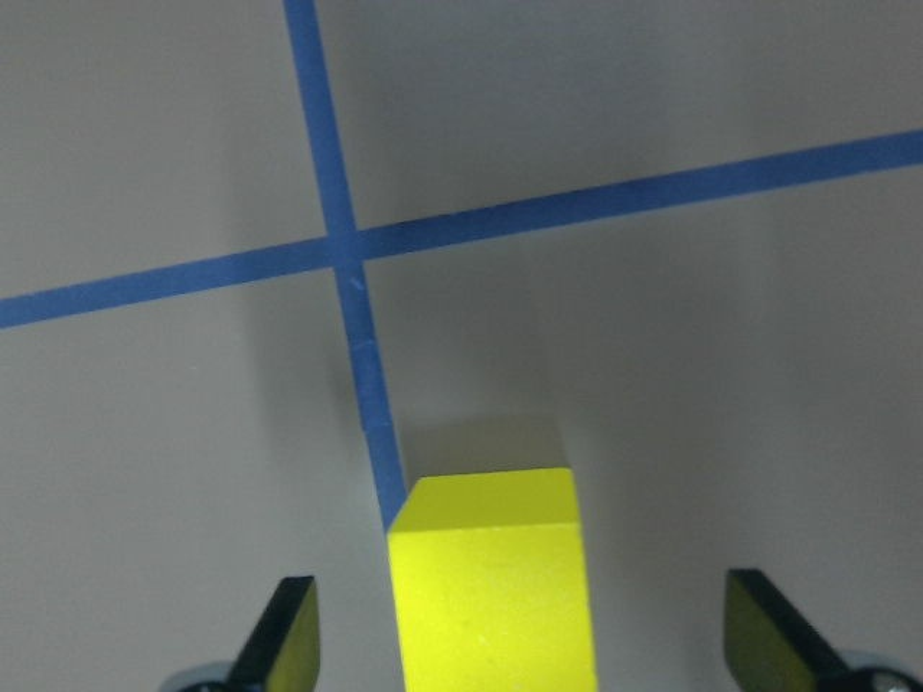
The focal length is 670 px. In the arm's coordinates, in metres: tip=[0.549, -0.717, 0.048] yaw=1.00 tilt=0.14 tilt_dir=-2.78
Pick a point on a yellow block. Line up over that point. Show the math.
Yellow block: pixel (491, 591)
Spot straight below the gripper: (517, 583)
Error right in the image ≈ -0.006 m
Error up in the image ≈ -0.003 m
Image right, in the arm's axes = (cos(yaw), sin(yaw)) = (cos(1.00), sin(1.00)) = (0.540, 0.841)
Image up, in the arm's axes = (-sin(yaw), cos(yaw)) = (-0.841, 0.540)
Move = error right × image right + error up × image up = -0.006 × (0.540, 0.841) + (-0.003) × (-0.841, 0.540) = (-0.001, -0.007) m
New position = tip + move = (0.549, -0.717) + (-0.001, -0.007) = (0.548, -0.724) m
Distance to move = √((-0.001)² + (-0.007)²) = 0.007 m
Lined up before the move (within 0.02 m)? 0.007 < 0.02, so yes
